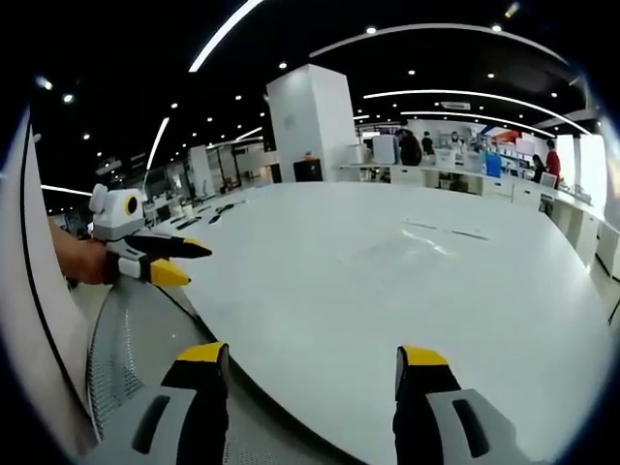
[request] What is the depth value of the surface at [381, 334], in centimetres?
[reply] 25 centimetres
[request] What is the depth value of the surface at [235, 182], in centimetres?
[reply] 585 centimetres
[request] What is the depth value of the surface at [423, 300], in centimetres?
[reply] 29 centimetres
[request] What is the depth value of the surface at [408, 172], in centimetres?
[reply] 221 centimetres
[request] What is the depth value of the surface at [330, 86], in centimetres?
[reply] 259 centimetres
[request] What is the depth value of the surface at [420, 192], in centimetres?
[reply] 92 centimetres
